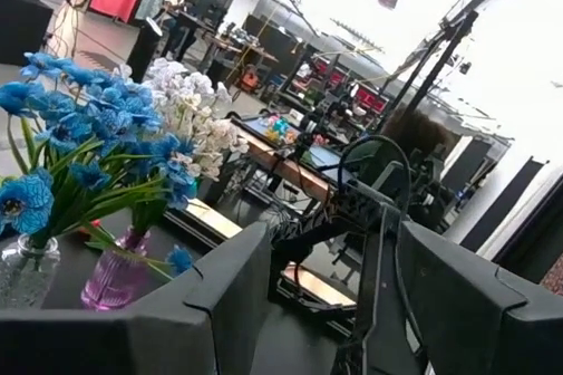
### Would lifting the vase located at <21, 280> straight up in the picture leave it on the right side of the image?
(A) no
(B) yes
A

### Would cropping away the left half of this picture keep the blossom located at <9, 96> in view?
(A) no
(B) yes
A

